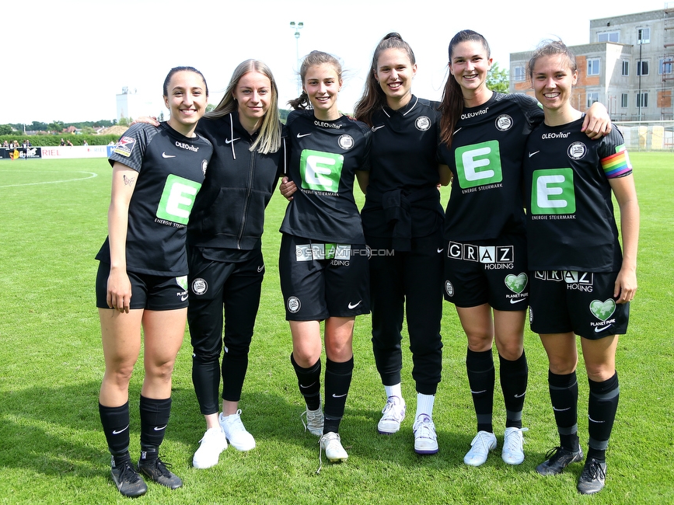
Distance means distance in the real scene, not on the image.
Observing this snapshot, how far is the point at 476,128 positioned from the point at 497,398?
2.11 metres

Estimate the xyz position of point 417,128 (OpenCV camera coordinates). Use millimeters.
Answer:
(519, -796, 3811)

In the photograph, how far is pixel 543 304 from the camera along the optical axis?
10.8ft

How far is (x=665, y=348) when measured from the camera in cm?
527

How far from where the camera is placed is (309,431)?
4101 mm

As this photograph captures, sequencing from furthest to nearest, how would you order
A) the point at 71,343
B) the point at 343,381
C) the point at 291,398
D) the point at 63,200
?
the point at 63,200, the point at 71,343, the point at 291,398, the point at 343,381

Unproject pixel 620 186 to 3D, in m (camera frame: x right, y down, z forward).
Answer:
(1.48, -0.34, 3.08)

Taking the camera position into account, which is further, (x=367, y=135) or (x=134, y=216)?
(x=367, y=135)

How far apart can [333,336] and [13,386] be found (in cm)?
282

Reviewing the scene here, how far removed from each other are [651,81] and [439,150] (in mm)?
59884

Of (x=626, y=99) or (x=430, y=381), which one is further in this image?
(x=626, y=99)

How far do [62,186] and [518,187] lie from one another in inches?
854

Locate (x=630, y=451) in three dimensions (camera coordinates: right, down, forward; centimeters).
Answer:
(179, 122, 360)

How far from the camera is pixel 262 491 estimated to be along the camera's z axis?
11.0ft

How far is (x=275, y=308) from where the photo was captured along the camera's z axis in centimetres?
697

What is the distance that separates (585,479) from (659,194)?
1502 centimetres

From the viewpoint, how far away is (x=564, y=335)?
11.0ft

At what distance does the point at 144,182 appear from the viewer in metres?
3.28

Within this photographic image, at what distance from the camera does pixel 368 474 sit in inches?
138

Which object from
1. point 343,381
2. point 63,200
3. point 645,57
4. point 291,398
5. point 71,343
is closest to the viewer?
point 343,381

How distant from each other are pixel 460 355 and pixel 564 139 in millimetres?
2687

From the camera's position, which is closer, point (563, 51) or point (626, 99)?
point (563, 51)

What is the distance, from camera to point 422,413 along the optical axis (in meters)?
3.92
